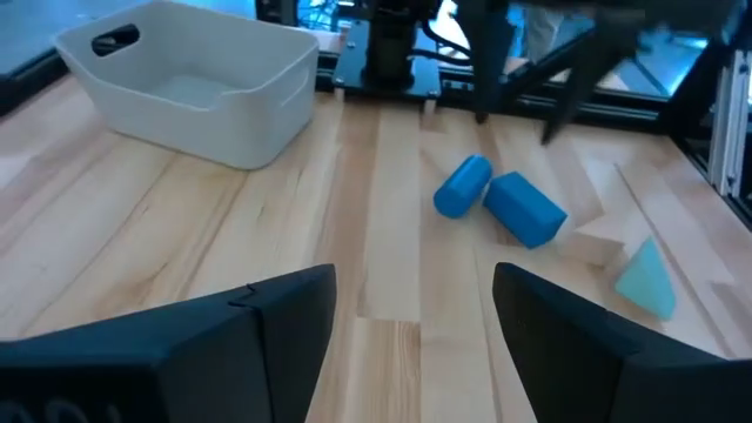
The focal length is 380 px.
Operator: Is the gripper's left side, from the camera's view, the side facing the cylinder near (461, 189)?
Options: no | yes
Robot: no
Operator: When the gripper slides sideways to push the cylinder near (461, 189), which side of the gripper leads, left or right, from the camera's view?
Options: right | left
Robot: right
